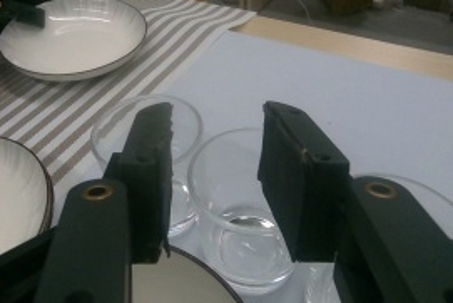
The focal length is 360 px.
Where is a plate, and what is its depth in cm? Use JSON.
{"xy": [91, 37], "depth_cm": 50.9}
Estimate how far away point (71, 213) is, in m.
0.062
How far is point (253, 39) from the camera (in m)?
0.476
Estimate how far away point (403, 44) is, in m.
1.635
